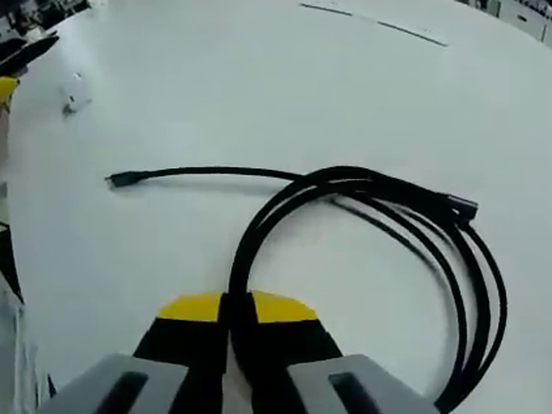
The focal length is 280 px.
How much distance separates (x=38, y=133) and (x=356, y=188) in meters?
0.370

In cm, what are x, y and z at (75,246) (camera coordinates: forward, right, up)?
(15.6, -13.9, -3.2)

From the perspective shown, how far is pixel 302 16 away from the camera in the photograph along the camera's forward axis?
15.85 inches

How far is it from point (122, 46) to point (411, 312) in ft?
1.905

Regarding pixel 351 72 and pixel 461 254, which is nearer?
pixel 461 254

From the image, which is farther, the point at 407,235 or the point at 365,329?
the point at 407,235

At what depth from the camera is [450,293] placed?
130 millimetres

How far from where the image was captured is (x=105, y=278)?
14.3cm

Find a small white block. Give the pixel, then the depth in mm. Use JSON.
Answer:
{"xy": [76, 94], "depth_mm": 251}

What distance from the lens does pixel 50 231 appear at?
6.42 inches

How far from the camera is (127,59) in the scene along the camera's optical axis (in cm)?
34.8

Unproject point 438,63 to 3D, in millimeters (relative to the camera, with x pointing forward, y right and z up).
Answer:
(286, 227, 179)

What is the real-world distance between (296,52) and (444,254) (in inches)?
10.94

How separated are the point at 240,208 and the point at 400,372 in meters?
0.135

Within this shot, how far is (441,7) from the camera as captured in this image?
516 millimetres

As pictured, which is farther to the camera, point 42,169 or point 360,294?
point 42,169

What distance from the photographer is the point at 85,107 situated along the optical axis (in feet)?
0.880

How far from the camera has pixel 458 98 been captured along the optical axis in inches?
9.35
